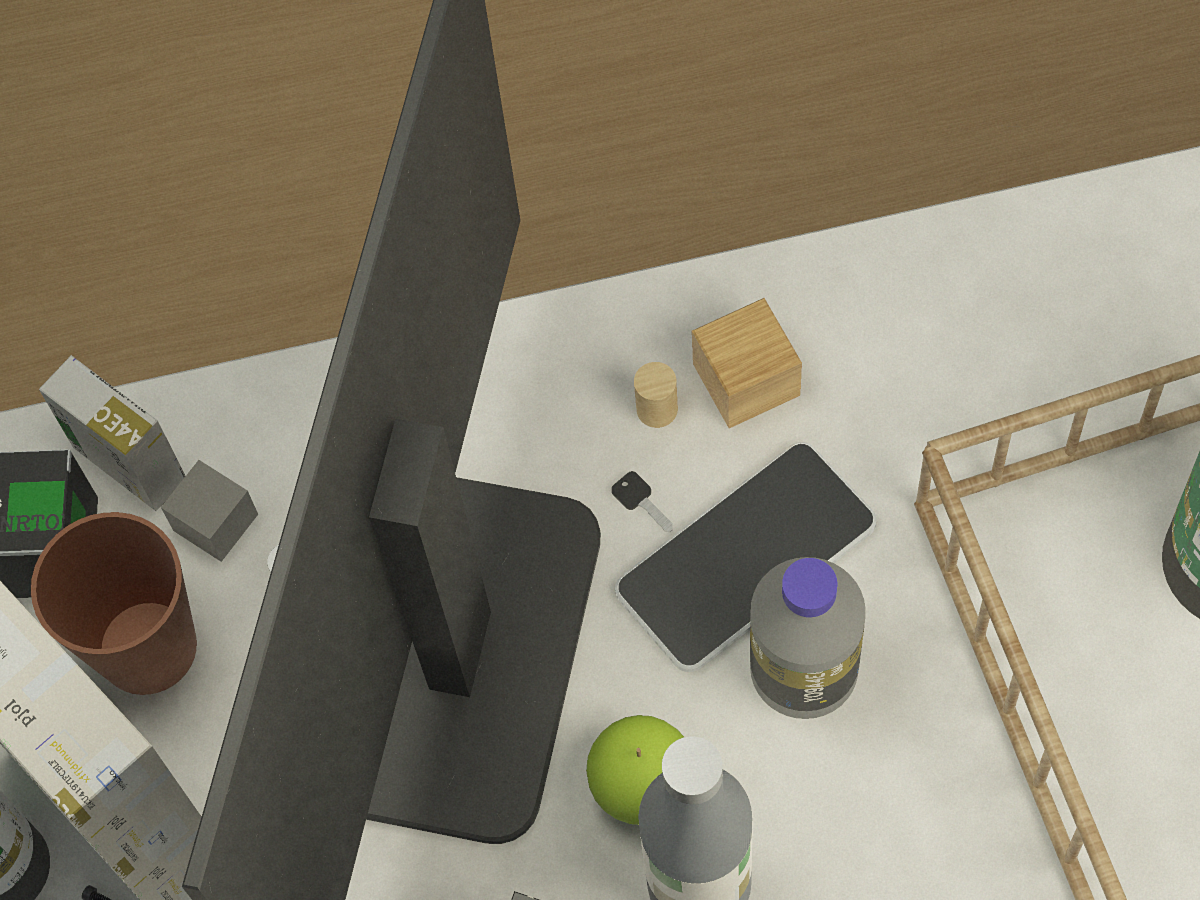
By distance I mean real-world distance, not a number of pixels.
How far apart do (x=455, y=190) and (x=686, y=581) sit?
12.45 inches

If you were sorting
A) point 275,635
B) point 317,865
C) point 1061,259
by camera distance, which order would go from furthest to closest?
point 1061,259, point 317,865, point 275,635

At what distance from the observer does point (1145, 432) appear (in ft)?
5.164

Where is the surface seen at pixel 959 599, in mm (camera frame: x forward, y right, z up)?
(1536, 214, -89)

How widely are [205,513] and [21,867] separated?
0.237 metres

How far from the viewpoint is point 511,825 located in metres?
1.495

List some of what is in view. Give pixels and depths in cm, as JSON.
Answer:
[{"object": "bottle", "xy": [696, 827], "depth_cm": 131.9}, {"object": "key", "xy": [639, 498], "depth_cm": 158.2}]

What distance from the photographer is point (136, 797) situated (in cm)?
124.8

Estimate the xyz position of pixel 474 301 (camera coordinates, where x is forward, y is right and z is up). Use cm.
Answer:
(146.7, -7.1, 8.4)

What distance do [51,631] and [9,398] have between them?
4.047ft

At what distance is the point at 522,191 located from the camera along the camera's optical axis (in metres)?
2.705

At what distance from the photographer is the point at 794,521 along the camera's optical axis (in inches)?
61.61

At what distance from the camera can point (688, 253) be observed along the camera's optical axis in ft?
8.745

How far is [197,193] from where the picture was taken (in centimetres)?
272.4

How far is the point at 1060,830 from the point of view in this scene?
147.6cm

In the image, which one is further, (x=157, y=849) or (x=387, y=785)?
(x=387, y=785)

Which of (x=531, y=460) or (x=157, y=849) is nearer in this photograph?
(x=157, y=849)

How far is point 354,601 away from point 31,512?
12.30 inches
